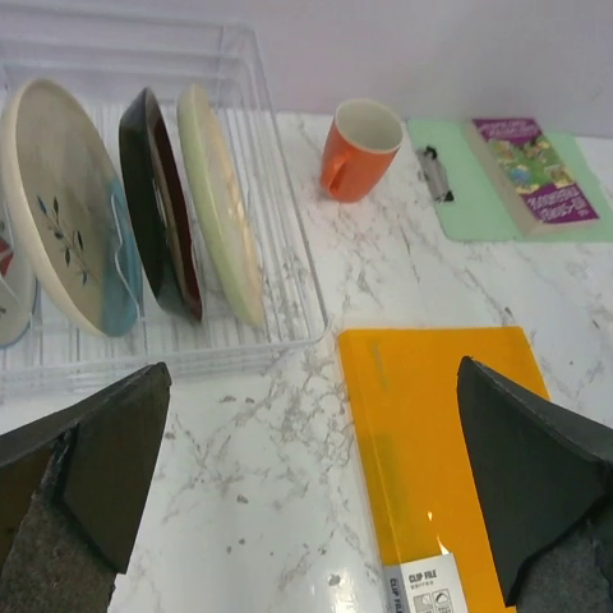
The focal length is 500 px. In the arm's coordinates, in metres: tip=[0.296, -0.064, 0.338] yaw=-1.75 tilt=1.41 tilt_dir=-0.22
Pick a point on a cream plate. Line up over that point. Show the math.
Cream plate: at (208, 162)
Spot straight below the gripper: (220, 519)
Gap right in the image ≈ -0.044 m
Gap up in the image ≈ 0.196 m
Image right, in the arm's axes = (cos(yaw), sin(yaw)) = (cos(-1.75), sin(-1.75)) = (-0.178, -0.984)
Image up, in the arm's axes = (-sin(yaw), cos(yaw)) = (0.984, -0.178)
Move = gap right * image right + gap up * image up = -0.044 * (-0.178, -0.984) + 0.196 * (0.984, -0.178) = (0.201, 0.008) m
Target = tip + move = (0.296, -0.064) + (0.201, 0.008) = (0.497, -0.056) m
Distance to move = sqrt(0.201^2 + 0.008^2) = 0.201 m
Lined up already (within 0.02 m)? 0.201 >= 0.02, so no
